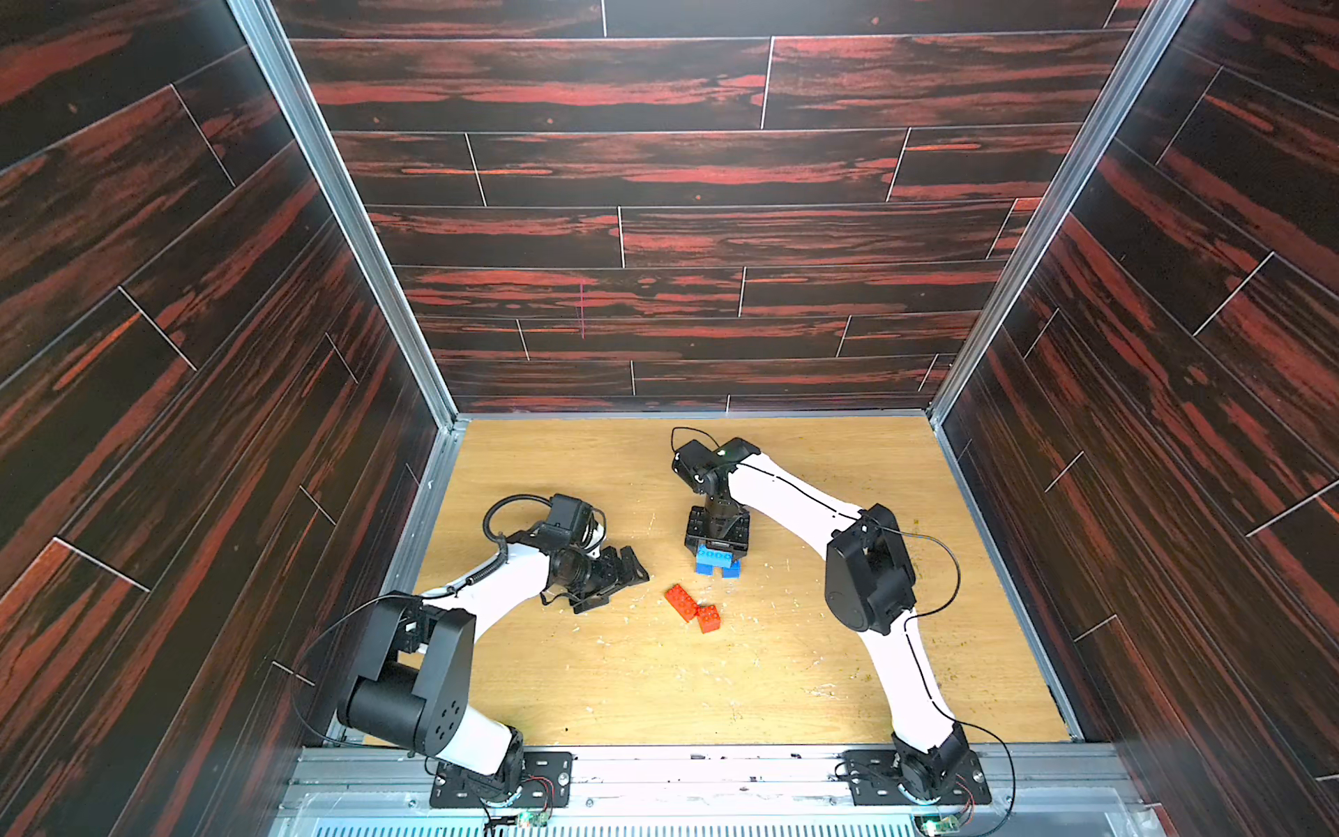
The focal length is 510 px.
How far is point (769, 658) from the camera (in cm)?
87.1
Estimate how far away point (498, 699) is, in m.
0.835
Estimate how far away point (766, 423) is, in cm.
122.5
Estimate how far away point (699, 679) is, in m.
0.852
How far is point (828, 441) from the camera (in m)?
1.186
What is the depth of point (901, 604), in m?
0.611
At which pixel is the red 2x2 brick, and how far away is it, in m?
(710, 619), 0.874 m
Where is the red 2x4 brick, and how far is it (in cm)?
(684, 605), 91.0 cm
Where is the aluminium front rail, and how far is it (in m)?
(768, 790), 0.748 m
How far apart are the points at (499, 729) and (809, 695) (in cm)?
48.6
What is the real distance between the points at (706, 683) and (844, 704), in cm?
22.4
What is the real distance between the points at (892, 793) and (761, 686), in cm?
22.7
